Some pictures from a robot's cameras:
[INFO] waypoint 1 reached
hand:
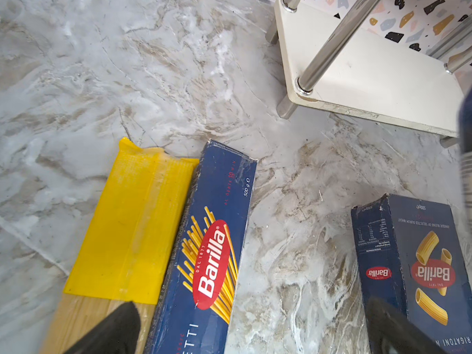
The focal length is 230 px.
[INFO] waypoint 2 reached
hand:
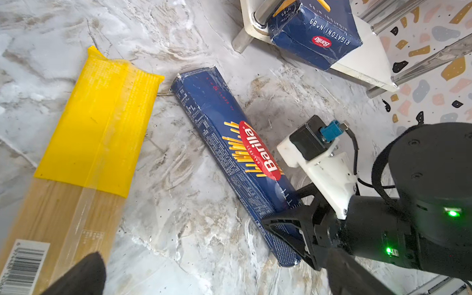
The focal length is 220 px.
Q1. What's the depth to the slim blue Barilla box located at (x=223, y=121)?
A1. ~28.4 centimetres

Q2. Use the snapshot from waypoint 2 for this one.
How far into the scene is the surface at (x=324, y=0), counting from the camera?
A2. ~35.0 centimetres

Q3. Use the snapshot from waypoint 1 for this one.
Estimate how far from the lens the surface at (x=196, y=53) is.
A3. ~37.7 centimetres

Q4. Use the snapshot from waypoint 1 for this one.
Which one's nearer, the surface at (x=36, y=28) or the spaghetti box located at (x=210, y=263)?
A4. the spaghetti box located at (x=210, y=263)

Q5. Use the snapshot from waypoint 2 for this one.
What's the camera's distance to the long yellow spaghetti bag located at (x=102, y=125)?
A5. ~21.7 centimetres

